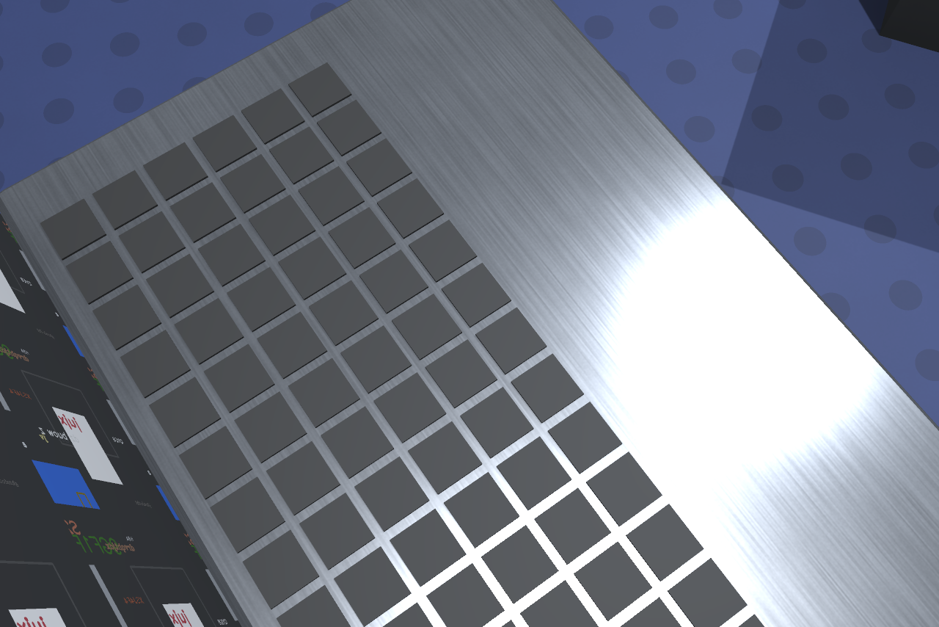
<question>What is the distance between the camera and the spot at (172, 359)? [metres] Leave out the unit.</question>
<answer>0.310</answer>
<question>For the spot at (89, 391) and the spot at (783, 106), whose distance to the camera is larger?</question>
<answer>spot at (783, 106)</answer>
<question>Need depth of the spot at (759, 349) from the camera. [metres] Leave out the unit.</question>
<answer>0.312</answer>
<question>What's the distance from my viewpoint to the spot at (863, 425)? [metres] Leave out the unit.</question>
<answer>0.302</answer>
<question>how far is the spot at (89, 391) from the spot at (783, 106) in real life
[metres] Leave out the unit.</question>
<answer>0.253</answer>
<question>the depth at the spot at (631, 617)? [metres] Leave out the unit.</question>
<answer>0.281</answer>
